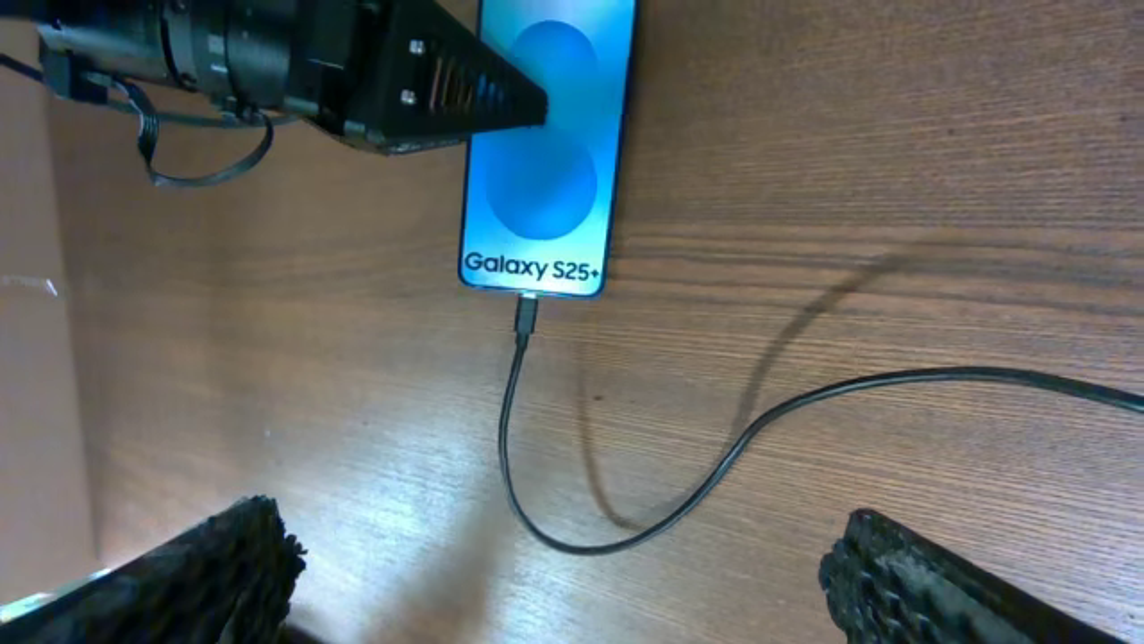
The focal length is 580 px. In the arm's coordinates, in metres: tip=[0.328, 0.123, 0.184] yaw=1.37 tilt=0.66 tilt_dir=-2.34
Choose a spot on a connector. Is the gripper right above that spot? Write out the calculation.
Connector: at (522, 322)
Where the gripper would land: (809, 366)
Gap right in the image ≈ -0.148 m
Gap up in the image ≈ 0.012 m
Image right, in the arm's axes = (cos(yaw), sin(yaw)) = (cos(1.37), sin(1.37)) = (0.199, 0.980)
Image up, in the arm's axes = (-sin(yaw), cos(yaw)) = (-0.980, 0.199)
Move = gap right × image right + gap up × image up = -0.148 × (0.199, 0.980) + 0.012 × (-0.980, 0.199) = (-0.041, -0.143) m
Goal = tip + move = (0.328, 0.123) + (-0.041, -0.143) = (0.287, -0.020) m
Distance to move = √((-0.041)² + (-0.143)²) = 0.149 m
Lined up (within 0.02 m)? 0.149 ≥ 0.02, so no
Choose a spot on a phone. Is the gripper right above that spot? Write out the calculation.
Phone: at (546, 163)
Where the gripper would land: (809, 366)
Gap right in the image ≈ -0.126 m
Gap up in the image ≈ 0.096 m
Image right, in the arm's axes = (cos(yaw), sin(yaw)) = (cos(1.37), sin(1.37)) = (0.199, 0.980)
Image up, in the arm's axes = (-sin(yaw), cos(yaw)) = (-0.980, 0.199)
Move = gap right × image right + gap up × image up = -0.126 × (0.199, 0.980) + 0.096 × (-0.980, 0.199) = (-0.119, -0.104) m
Goal = tip + move = (0.328, 0.123) + (-0.119, -0.104) = (0.209, 0.019) m
Distance to move = √((-0.119)² + (-0.104)²) = 0.158 m
Lined up (within 0.02 m)? 0.158 ≥ 0.02, so no
